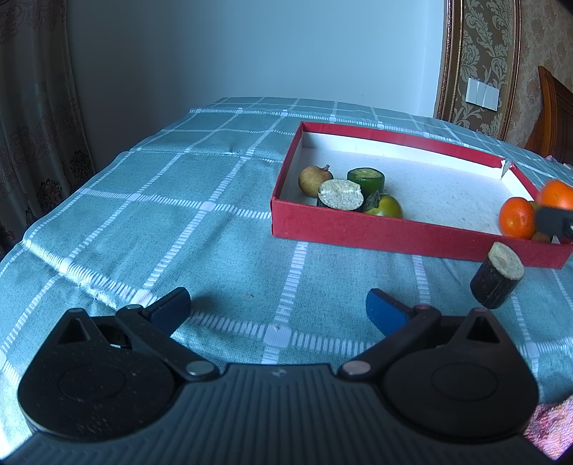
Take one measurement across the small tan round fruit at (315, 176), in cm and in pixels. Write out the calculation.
True size ≈ 2.9 cm
Opposite edges: (302, 191), (323, 167)
Apparent size = √((323 − 302)² + (191 − 167)²) = 32 px
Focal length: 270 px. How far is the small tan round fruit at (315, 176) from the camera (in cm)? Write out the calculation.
Distance = focal length × true size / apparent size = 270 × 2.9 / 32 = 24.5 cm
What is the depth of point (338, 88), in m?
0.75
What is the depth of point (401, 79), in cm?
71.7
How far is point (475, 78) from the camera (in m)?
0.62
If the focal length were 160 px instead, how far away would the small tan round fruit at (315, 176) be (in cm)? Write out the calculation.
Distance = focal length × true size / apparent size = 160 × 2.9 / 32 = 14.5 cm
